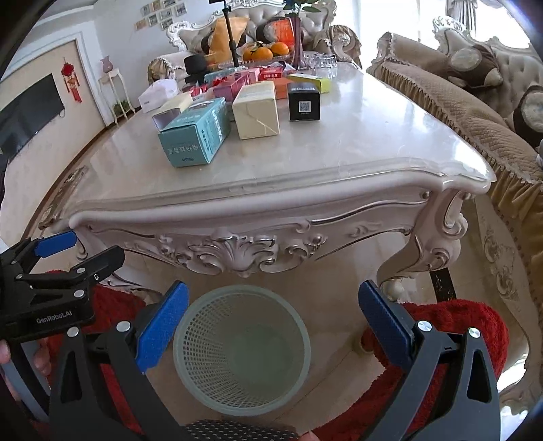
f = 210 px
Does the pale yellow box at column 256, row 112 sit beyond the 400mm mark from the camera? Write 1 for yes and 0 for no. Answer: 0
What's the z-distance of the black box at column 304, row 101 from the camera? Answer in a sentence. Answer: I'd say 223mm.
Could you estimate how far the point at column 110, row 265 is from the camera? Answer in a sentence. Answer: The point at column 110, row 265 sits about 112mm away.
